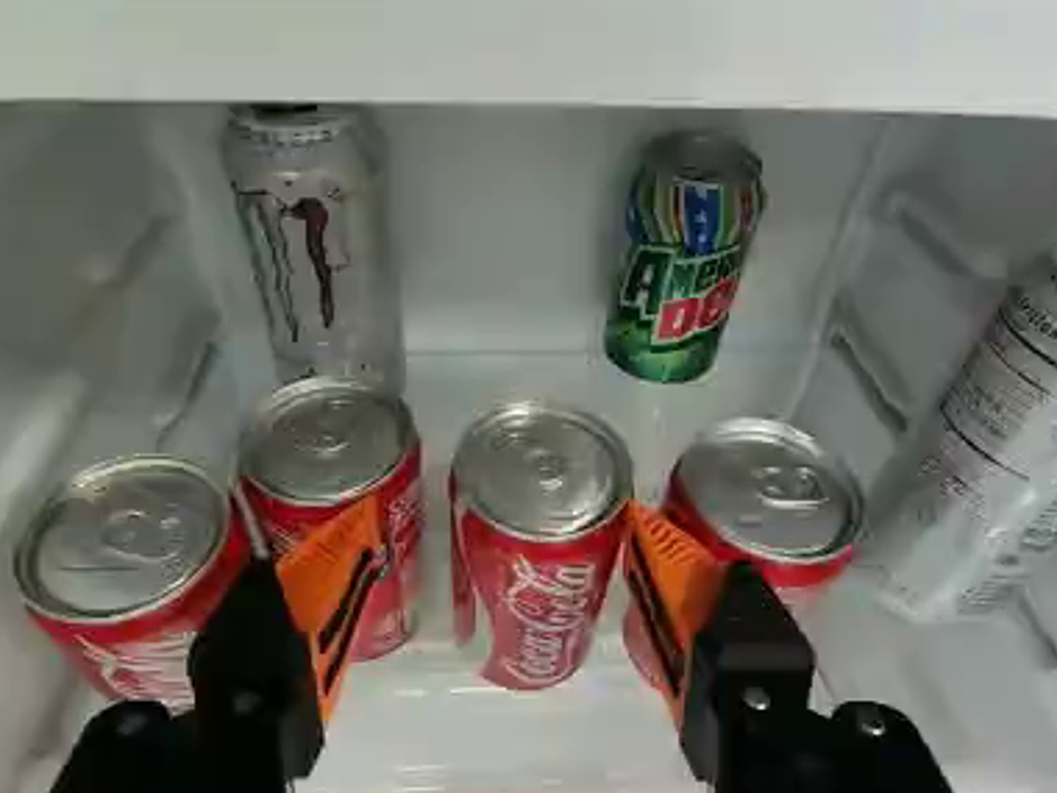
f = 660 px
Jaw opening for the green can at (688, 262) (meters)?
Around 0.06 m
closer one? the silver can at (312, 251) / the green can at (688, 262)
The silver can
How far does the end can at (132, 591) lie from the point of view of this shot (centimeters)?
Around 17 cm
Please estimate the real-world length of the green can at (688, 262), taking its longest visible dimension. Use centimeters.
Around 12 cm
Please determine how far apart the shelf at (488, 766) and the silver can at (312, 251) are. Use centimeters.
Around 21 cm
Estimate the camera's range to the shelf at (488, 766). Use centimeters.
Around 24 cm
